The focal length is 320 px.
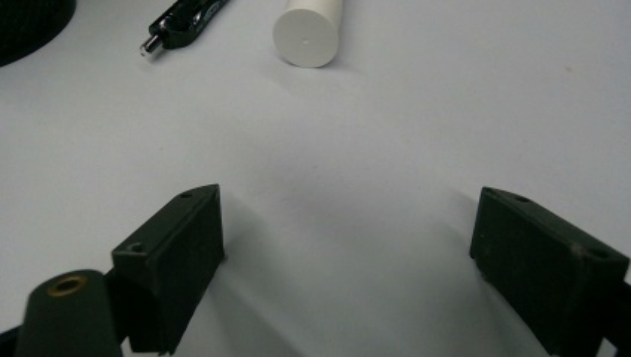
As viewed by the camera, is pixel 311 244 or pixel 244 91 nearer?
pixel 311 244

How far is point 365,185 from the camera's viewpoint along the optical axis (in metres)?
0.111

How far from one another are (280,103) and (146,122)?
0.052 m

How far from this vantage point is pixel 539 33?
0.150 m

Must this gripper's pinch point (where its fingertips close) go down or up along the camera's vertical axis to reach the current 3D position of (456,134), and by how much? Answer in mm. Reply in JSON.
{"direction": "up", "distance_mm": 25}

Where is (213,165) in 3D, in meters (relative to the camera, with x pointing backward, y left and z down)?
(-0.106, 0.033, -0.004)

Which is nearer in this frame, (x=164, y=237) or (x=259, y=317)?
(x=164, y=237)

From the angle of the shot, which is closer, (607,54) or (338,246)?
(338,246)

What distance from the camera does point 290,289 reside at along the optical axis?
0.301 ft

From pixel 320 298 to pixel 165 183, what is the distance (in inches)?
2.36

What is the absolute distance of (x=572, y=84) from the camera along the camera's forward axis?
134mm

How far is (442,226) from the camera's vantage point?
3.74 inches

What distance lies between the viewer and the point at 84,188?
102mm

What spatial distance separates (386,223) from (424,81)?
68 millimetres

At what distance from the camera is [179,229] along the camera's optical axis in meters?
0.066

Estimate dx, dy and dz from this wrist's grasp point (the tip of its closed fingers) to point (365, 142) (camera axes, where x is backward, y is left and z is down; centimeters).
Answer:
(-0.8, -1.0, -2.2)

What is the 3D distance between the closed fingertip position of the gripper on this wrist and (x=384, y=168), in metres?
0.020

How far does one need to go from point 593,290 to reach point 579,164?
7.9 cm

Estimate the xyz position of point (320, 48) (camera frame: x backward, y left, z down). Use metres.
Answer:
(-0.130, -0.003, -0.053)

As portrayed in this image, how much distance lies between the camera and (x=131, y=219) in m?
0.097

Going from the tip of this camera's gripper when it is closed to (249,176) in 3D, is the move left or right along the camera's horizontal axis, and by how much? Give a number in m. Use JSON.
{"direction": "left", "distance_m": 0.030}

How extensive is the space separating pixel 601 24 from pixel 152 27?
8.15 inches

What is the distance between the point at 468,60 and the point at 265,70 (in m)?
0.089

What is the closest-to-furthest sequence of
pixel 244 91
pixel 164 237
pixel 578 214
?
pixel 164 237, pixel 578 214, pixel 244 91

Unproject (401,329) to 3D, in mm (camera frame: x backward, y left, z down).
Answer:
(-81, -22, 38)

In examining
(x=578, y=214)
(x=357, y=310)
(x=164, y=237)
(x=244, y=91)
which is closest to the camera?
(x=164, y=237)

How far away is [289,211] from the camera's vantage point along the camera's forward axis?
0.097 m
